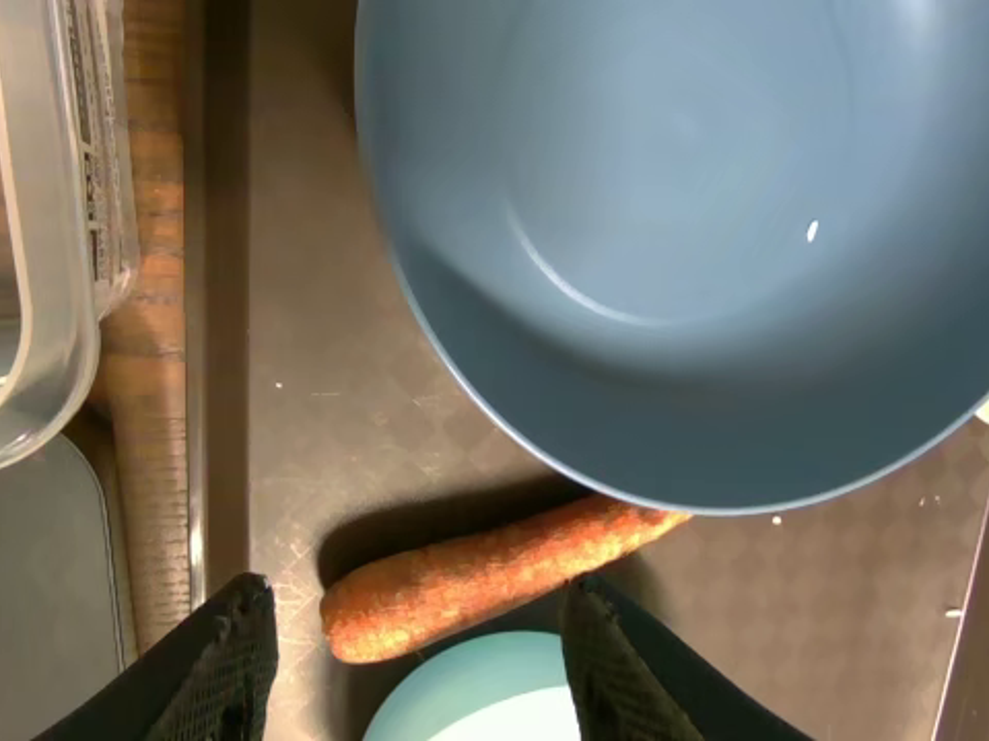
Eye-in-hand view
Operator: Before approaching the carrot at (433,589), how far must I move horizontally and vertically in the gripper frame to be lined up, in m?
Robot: right 0.006; down 0.062
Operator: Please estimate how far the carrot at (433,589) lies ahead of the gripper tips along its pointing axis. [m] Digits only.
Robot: 0.068
